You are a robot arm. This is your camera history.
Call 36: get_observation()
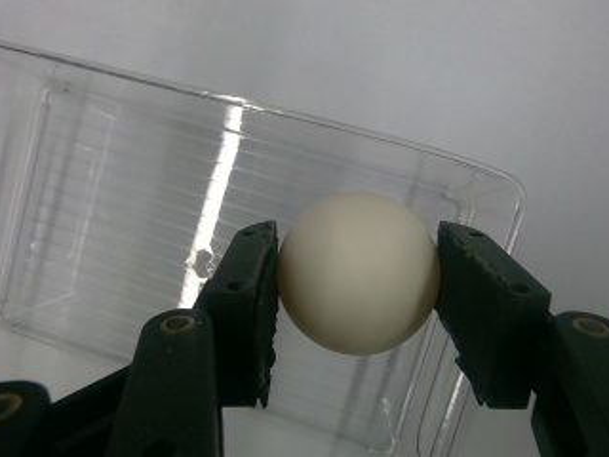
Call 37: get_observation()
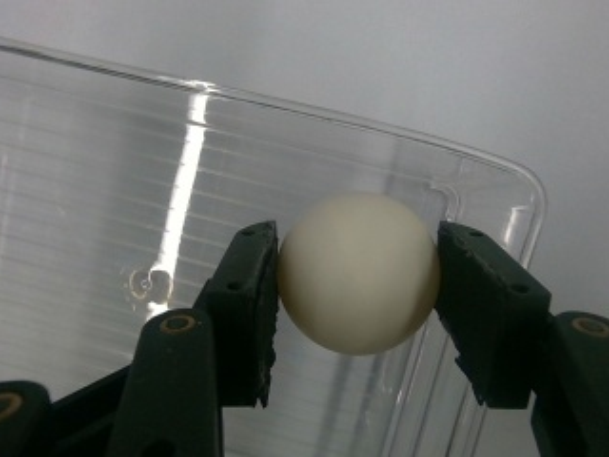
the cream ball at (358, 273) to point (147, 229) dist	139 millimetres
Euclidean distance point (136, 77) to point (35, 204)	78 millimetres
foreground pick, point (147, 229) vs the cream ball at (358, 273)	the cream ball at (358, 273)
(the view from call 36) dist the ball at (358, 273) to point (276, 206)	152 millimetres
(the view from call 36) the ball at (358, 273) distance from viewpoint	88 millimetres
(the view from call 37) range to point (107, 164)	195 millimetres
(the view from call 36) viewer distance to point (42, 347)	267 millimetres
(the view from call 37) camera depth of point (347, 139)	185 millimetres
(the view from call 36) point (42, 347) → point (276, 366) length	151 millimetres
